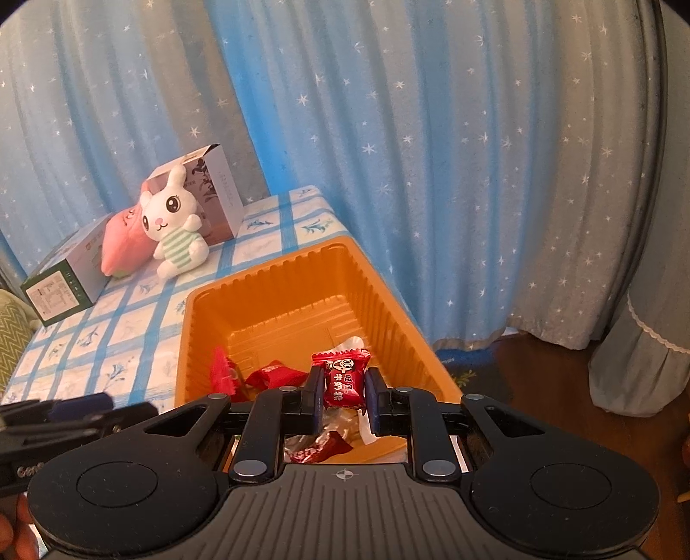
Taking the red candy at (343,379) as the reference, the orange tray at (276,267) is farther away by 250 millimetres.
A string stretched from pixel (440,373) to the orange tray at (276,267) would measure 247 millimetres.
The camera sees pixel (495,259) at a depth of 945 millimetres.
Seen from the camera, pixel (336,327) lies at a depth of 379 millimetres.
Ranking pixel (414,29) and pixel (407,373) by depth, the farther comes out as pixel (414,29).
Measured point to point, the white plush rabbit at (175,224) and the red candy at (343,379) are 505 millimetres apart.
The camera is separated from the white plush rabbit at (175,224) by 512 millimetres.
